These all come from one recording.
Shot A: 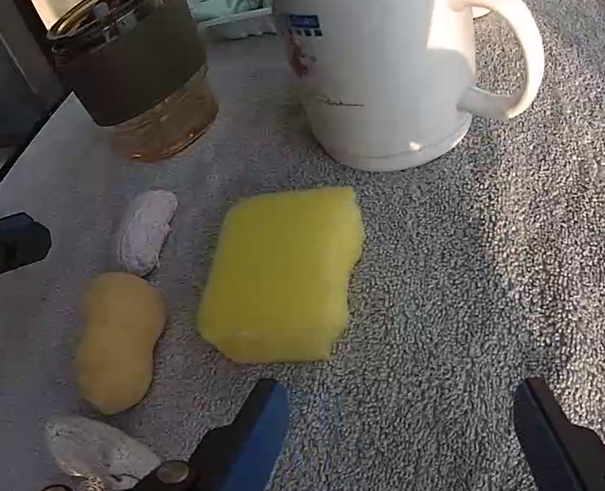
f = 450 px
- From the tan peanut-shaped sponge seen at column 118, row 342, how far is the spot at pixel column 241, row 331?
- 5.6 cm
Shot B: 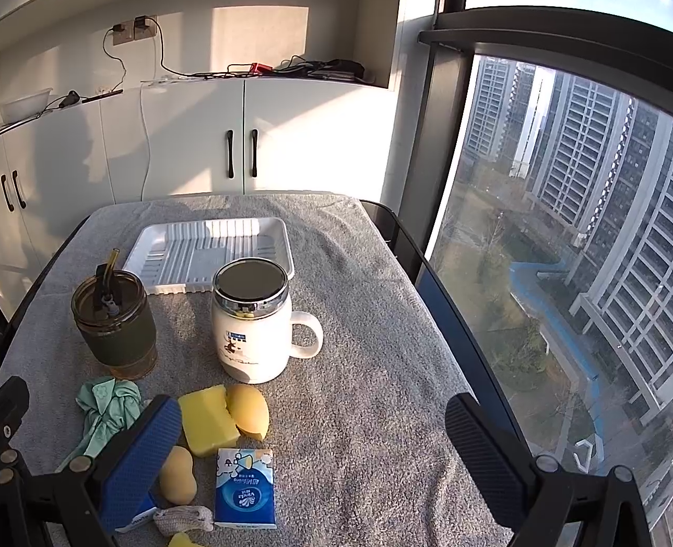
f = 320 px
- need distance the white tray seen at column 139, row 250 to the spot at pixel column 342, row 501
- 50.1 cm
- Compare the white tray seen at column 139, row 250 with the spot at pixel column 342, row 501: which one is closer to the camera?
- the spot at pixel column 342, row 501
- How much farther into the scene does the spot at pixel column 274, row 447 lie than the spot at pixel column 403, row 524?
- 5.3 cm
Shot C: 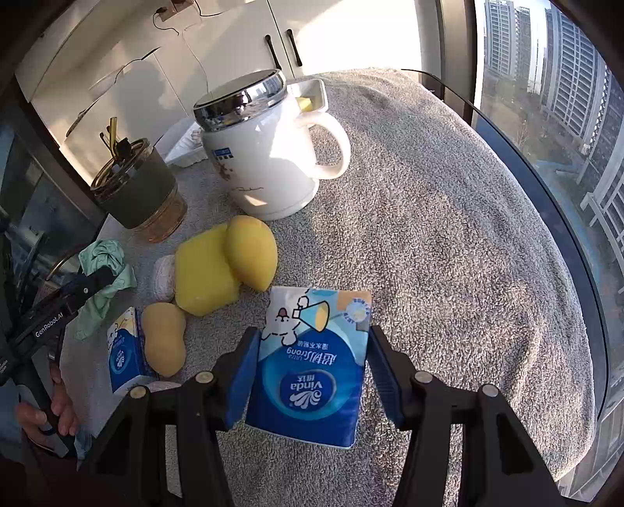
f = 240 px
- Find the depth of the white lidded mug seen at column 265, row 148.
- 15.4 cm
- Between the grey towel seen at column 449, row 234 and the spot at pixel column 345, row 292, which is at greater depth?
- the grey towel seen at column 449, row 234
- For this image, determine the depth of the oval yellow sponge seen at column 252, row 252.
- 16.3 cm
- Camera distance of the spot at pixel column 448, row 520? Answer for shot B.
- 23.4 cm
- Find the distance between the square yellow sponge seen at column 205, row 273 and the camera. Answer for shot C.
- 17.1 cm
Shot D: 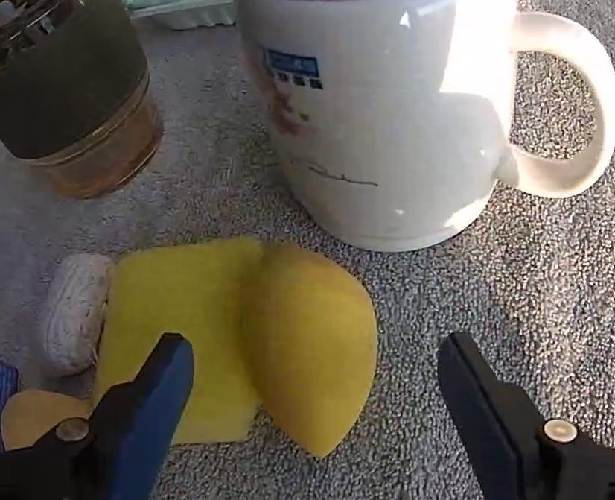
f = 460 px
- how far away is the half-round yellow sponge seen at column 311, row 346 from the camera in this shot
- 11.9 cm
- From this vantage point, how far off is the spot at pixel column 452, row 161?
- 12.8 cm
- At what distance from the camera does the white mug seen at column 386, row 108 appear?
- 11.0 cm
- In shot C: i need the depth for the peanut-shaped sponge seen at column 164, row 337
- 14.8 cm
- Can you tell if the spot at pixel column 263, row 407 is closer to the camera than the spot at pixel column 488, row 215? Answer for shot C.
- yes
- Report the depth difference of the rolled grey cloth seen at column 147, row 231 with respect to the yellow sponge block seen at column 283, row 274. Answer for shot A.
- 5.1 cm
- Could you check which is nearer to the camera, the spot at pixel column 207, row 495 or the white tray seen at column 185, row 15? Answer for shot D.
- the spot at pixel column 207, row 495
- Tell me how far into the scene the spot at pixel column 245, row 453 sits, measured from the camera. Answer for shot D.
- 13.8 cm
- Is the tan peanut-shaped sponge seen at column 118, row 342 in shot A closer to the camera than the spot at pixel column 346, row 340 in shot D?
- no
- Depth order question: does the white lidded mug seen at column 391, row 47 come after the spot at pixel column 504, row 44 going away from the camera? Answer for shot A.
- no
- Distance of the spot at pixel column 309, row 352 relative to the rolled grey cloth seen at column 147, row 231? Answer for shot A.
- 10.7 cm
